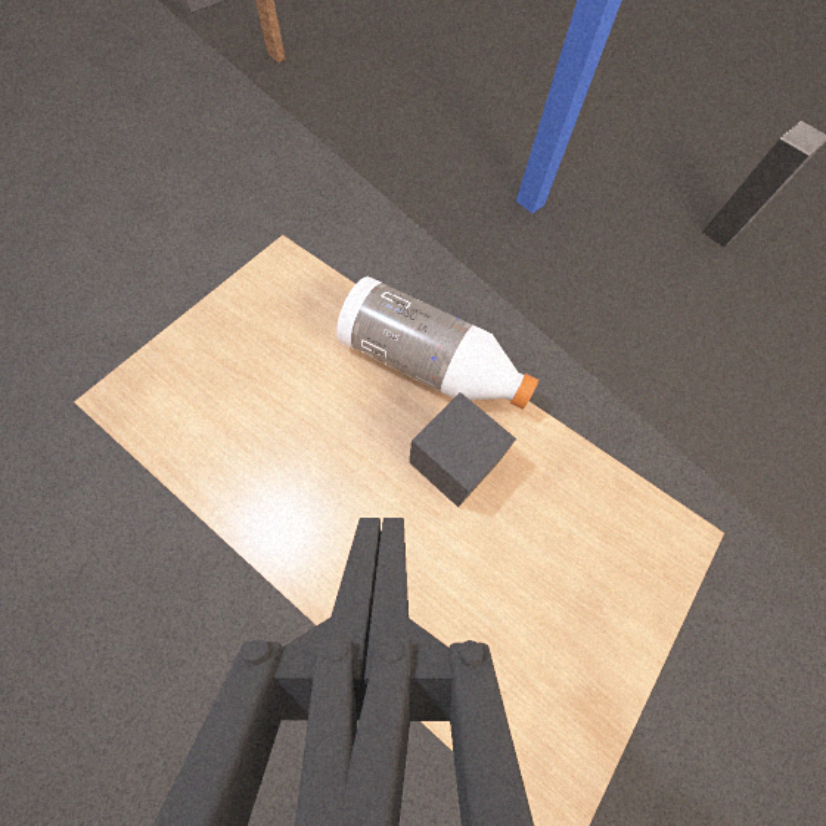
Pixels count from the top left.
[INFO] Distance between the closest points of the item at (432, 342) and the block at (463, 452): 0.8cm
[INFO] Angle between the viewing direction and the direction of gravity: 24 degrees
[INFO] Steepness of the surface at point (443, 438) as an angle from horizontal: 0 degrees
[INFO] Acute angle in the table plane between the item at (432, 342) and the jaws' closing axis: 28 degrees
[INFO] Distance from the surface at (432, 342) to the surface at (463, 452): 9.9cm
